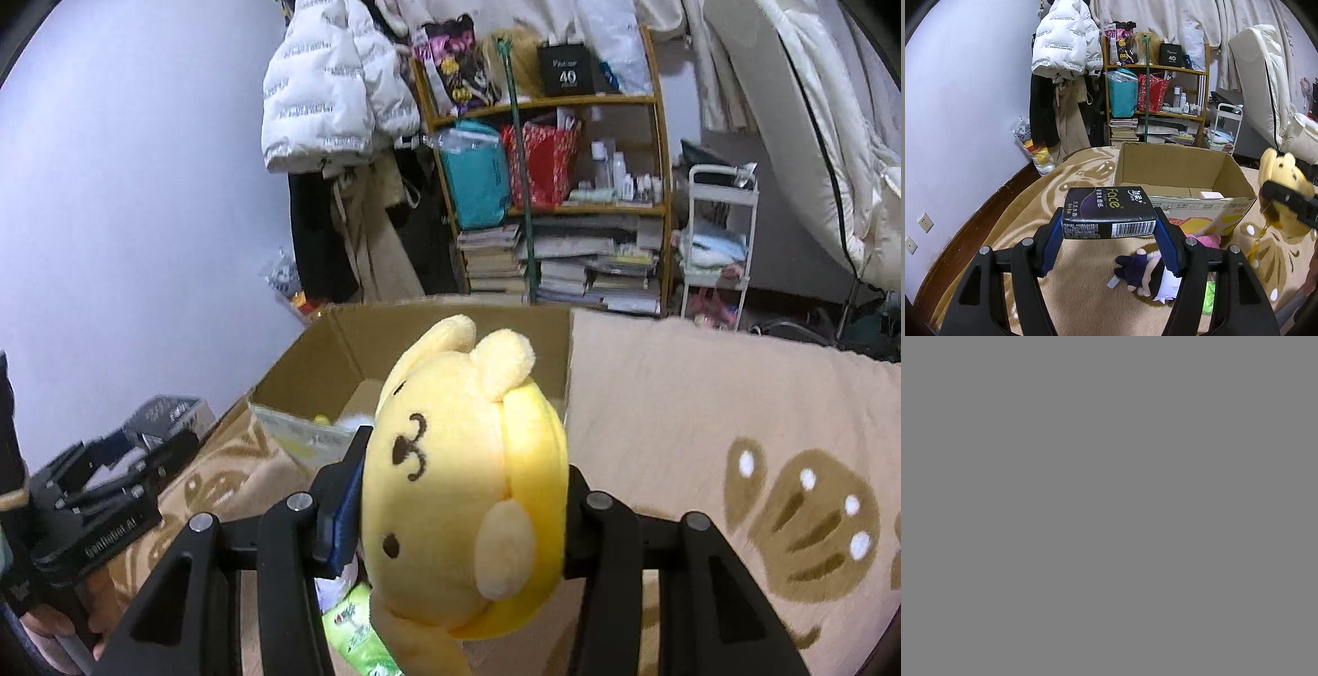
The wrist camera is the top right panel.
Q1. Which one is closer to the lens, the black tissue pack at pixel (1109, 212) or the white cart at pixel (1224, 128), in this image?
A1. Should be the black tissue pack.

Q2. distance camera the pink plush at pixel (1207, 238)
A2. Roughly 8.3 inches.

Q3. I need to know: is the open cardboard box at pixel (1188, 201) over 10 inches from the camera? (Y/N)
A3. N

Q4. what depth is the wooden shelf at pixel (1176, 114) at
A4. 38.2 inches or so.

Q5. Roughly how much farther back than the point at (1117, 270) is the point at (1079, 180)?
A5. Approximately 9.0 inches.

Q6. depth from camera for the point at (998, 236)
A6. I'd say 12.9 inches.

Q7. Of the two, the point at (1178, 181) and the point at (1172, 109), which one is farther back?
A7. The farther one is the point at (1172, 109).

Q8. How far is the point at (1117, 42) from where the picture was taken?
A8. 29.9 inches, roughly.

